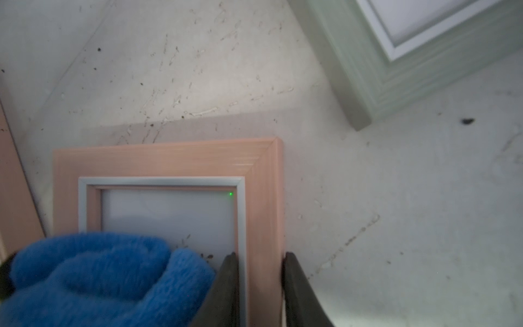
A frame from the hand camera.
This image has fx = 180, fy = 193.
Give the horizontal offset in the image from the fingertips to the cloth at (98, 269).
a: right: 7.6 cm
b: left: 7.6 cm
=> b
